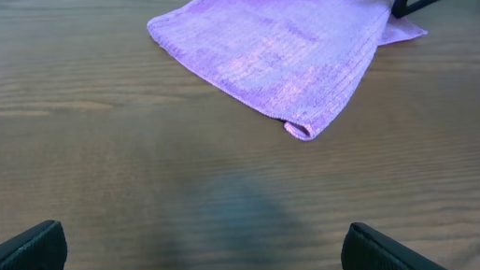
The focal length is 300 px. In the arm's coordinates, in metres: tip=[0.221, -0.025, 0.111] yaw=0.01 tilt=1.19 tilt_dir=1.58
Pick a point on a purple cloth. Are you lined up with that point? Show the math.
Purple cloth: pixel (276, 36)
Spot straight below the gripper: below the picture
Offset right in the picture: about 0.096 m
Offset up in the picture: about 0.312 m
Picture right, in the arm's axes = (cos(yaw), sin(yaw)) = (cos(0.01), sin(0.01)) = (1.000, 0.010)
Picture up, in the arm's axes = (-sin(yaw), cos(yaw)) = (-0.010, 1.000)
Move = offset right * picture right + offset up * picture up = 0.096 * (1.000, 0.010) + 0.312 * (-0.010, 1.000) = (0.093, 0.313) m
Goal = tip + move = (0.221, -0.025) + (0.093, 0.313) = (0.314, 0.288) m
Distance to move = sqrt(0.093^2 + 0.313^2) = 0.327 m
Lined up (within 0.02 m)? 0.327 >= 0.02, so no
